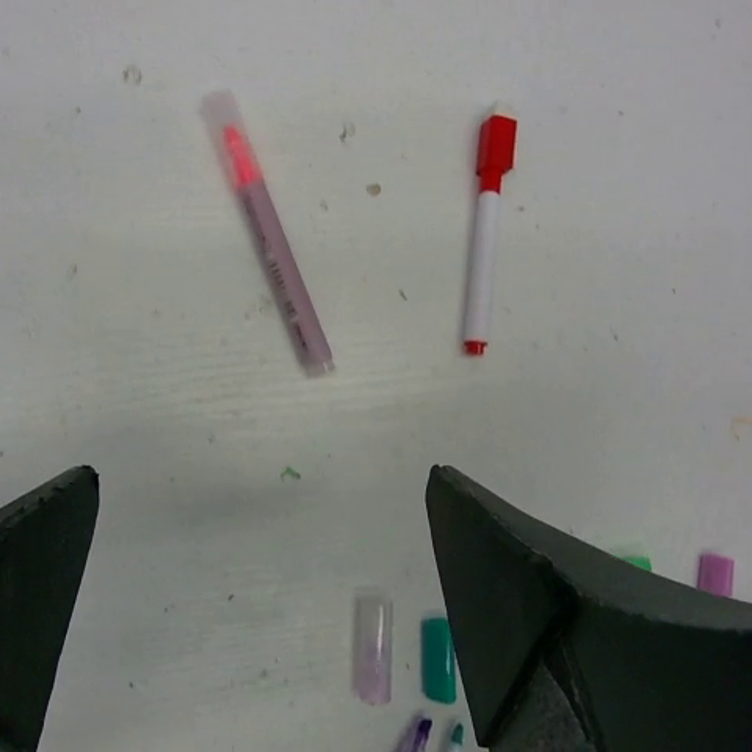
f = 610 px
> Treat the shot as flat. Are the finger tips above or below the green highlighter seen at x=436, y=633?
above
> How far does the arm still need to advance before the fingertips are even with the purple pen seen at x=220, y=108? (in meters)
0.169 meters
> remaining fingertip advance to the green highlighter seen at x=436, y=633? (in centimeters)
0.7 centimeters
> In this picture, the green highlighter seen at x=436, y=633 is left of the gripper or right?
right
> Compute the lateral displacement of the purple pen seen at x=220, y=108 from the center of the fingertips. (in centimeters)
left: 2.5 centimeters
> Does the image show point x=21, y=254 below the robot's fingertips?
no
